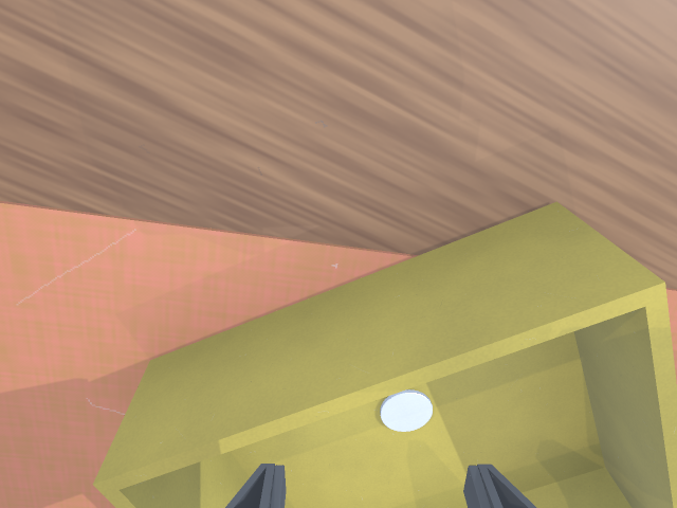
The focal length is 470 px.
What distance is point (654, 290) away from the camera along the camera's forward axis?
0.360 feet

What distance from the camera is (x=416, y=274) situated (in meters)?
0.15

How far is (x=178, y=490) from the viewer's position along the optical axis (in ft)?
0.51

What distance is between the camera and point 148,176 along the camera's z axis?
0.15 meters

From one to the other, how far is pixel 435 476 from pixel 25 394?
0.17 m

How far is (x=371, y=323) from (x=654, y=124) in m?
0.11

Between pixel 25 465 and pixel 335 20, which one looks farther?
pixel 25 465

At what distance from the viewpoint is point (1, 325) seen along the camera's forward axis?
16.5 centimetres

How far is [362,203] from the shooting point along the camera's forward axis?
0.505ft

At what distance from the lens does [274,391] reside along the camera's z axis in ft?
0.43

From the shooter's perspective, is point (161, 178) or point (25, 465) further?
point (25, 465)

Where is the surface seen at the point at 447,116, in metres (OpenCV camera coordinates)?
(0.033, -0.042, 0.143)

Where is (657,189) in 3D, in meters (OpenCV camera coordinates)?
(0.106, -0.021, 0.158)

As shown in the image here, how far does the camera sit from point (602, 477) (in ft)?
0.69

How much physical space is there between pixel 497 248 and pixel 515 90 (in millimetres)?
47

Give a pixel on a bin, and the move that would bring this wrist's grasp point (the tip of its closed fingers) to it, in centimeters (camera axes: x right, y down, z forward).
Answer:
(407, 333), offset (1.1, -3.0, 2.1)

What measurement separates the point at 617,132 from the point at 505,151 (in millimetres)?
35

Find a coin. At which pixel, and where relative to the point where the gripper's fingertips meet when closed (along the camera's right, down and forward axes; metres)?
(406, 411), offset (0.019, 0.011, 0.079)
